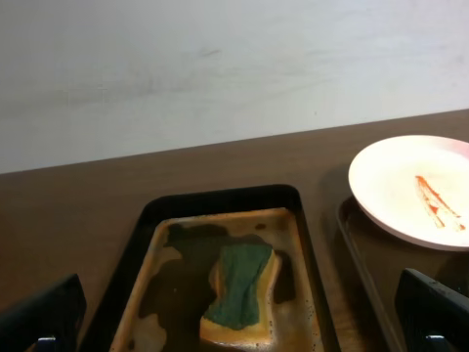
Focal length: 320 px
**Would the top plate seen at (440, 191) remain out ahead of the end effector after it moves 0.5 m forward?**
no

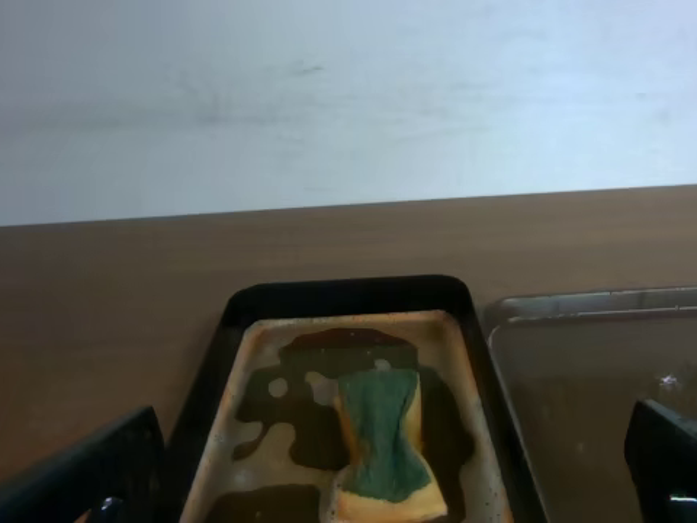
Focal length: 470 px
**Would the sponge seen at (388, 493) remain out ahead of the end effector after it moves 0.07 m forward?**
yes

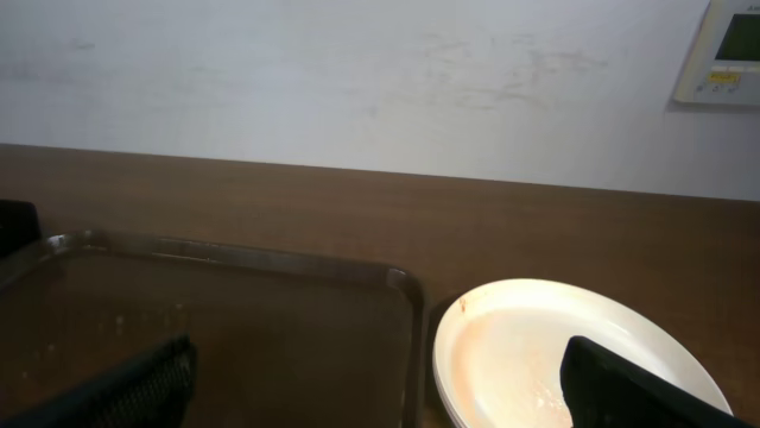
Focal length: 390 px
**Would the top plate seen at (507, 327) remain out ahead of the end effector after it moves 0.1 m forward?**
yes

